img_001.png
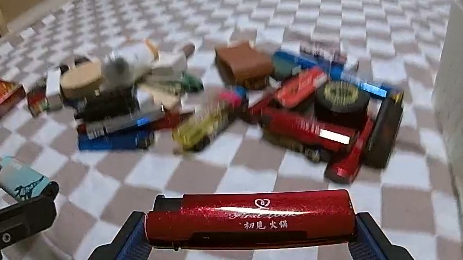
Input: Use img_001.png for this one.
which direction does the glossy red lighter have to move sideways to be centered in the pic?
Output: Left
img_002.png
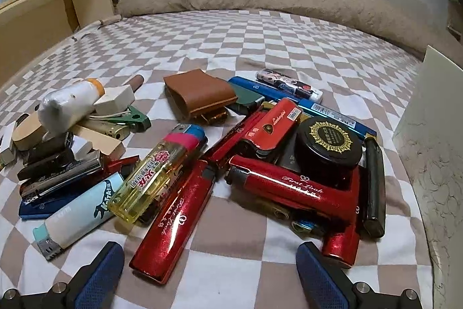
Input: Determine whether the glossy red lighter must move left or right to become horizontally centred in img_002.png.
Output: Right
